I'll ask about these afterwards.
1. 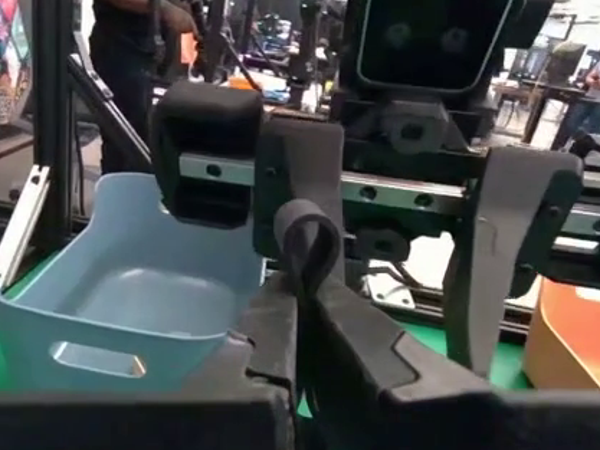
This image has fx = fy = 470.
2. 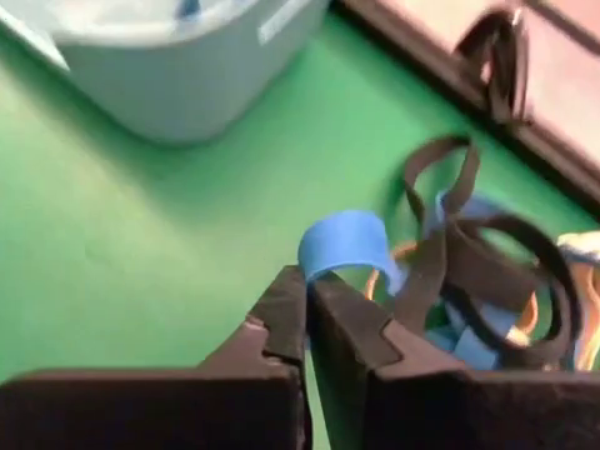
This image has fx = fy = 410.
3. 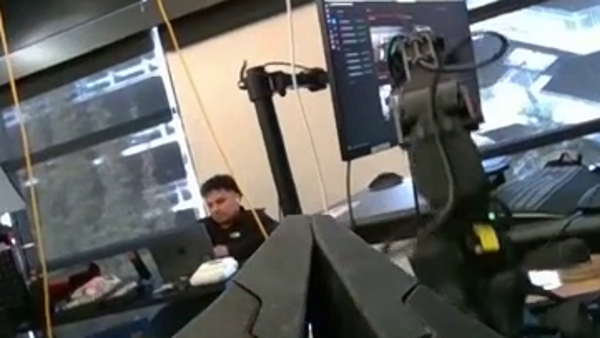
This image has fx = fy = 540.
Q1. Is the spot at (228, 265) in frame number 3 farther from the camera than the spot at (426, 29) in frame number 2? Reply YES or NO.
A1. YES

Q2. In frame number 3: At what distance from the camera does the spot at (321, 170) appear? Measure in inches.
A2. roughly 115.1 in

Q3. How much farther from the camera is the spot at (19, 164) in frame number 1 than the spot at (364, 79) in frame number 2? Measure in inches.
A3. 99.9 in

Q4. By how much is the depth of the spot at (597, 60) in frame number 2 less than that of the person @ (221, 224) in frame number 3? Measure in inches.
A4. 103.0 in

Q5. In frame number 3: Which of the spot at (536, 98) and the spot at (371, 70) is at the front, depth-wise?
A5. the spot at (371, 70)

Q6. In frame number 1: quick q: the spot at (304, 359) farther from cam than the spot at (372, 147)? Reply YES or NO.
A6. NO

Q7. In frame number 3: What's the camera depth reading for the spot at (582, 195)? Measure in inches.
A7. roughly 42.2 in

